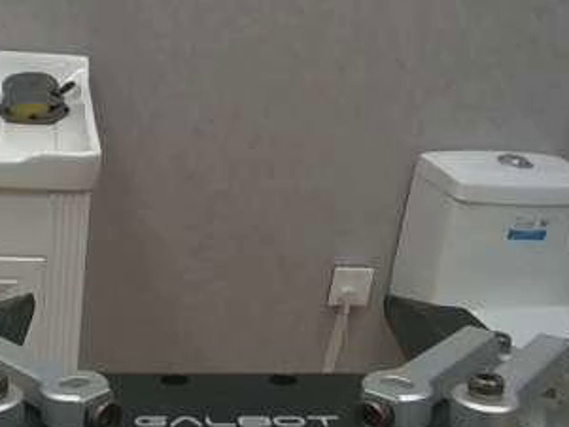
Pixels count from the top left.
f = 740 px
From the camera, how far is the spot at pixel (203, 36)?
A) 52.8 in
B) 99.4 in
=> A
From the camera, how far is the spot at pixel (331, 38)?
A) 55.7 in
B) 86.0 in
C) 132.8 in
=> A
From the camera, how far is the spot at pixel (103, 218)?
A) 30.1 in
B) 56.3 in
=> B
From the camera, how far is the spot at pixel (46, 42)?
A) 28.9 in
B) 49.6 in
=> B
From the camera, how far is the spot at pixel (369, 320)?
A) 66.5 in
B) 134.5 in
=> A
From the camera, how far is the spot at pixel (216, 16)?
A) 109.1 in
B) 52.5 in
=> B
